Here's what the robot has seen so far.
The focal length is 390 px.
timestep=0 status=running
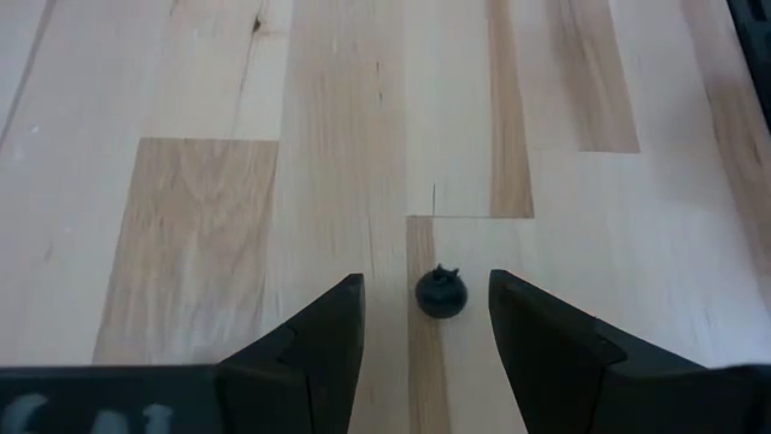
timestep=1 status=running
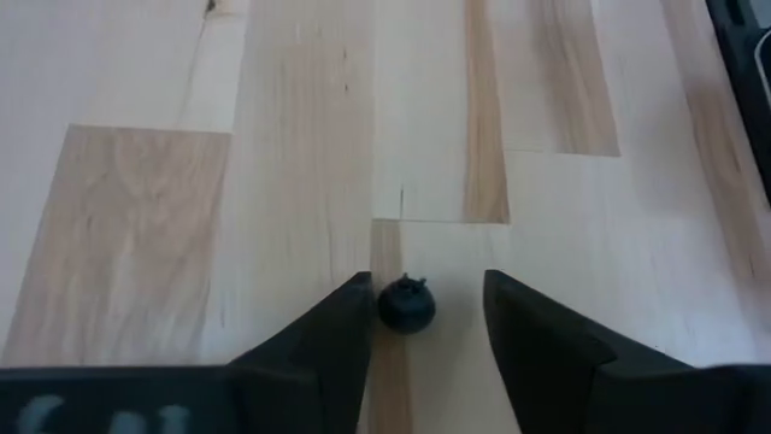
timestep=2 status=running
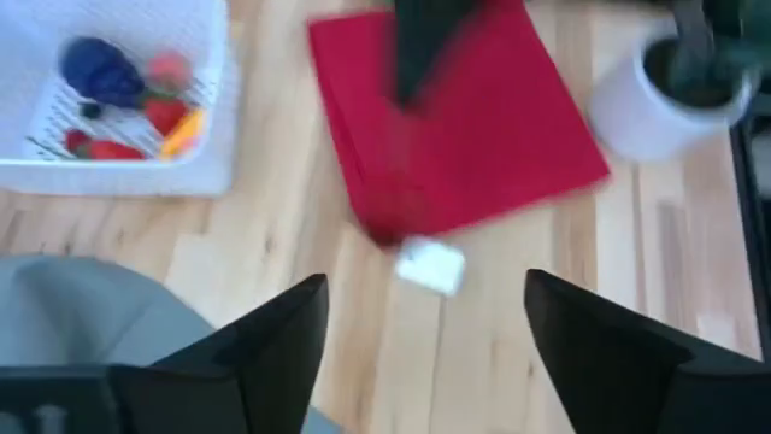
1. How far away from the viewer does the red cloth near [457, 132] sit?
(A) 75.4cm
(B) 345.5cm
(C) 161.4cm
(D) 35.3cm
D
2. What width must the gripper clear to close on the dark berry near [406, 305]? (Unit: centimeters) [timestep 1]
1.5cm
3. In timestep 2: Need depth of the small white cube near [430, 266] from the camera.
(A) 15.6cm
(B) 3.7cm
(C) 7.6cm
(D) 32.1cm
D
